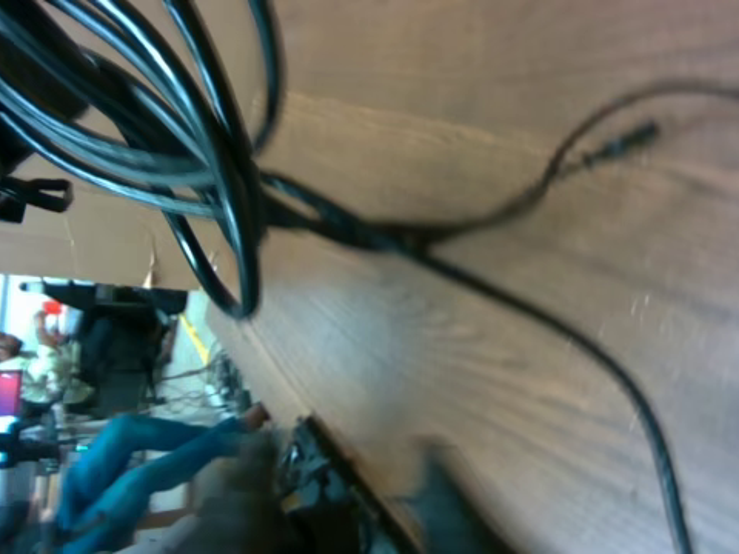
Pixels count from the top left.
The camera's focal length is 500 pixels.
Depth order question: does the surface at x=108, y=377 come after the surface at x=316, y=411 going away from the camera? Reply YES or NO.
YES
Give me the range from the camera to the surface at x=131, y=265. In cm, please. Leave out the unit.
82.6
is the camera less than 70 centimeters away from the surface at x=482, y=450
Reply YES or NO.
YES
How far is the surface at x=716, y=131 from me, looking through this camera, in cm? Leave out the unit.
29.4
